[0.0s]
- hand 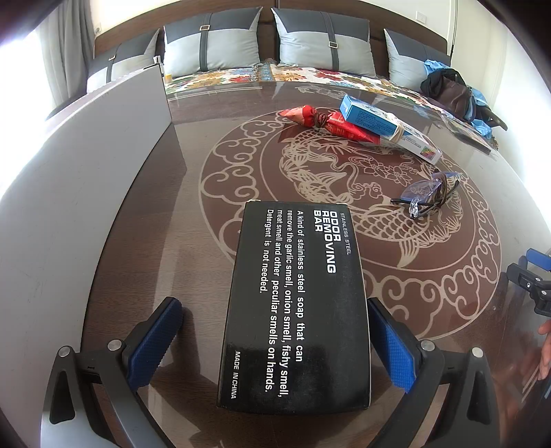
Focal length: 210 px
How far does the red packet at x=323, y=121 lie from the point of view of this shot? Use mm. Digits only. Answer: 214
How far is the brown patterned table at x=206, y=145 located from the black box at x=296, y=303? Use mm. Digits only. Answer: 200
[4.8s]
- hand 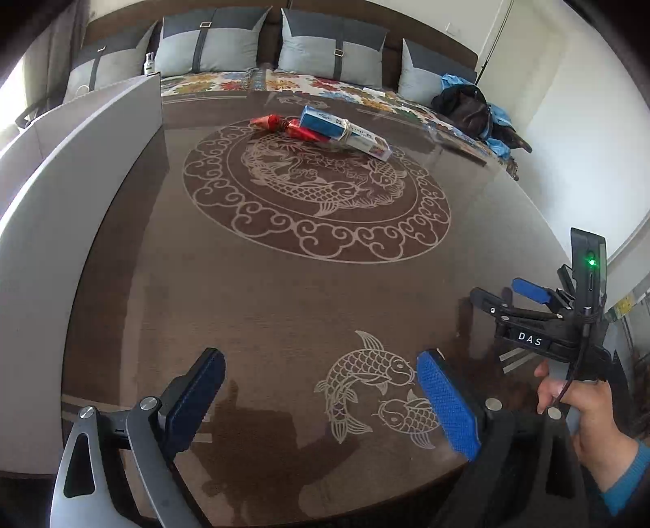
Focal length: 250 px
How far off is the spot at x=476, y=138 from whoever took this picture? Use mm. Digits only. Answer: 993
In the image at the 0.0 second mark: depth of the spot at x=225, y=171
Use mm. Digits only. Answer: 184
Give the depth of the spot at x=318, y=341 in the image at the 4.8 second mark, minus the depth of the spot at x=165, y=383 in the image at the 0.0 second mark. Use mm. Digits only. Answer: 83
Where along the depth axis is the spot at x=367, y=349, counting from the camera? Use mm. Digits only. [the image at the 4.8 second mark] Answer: 175
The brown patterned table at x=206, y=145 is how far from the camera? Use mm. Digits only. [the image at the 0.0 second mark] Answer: 214
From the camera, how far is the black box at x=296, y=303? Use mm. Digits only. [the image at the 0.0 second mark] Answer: 90
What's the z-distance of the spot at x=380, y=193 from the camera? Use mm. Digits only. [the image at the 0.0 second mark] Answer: 168
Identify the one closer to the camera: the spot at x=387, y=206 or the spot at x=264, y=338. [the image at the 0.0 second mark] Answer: spot at x=264, y=338
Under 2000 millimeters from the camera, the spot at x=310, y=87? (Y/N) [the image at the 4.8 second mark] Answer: Y
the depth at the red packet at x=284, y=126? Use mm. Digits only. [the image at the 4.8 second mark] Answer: 308
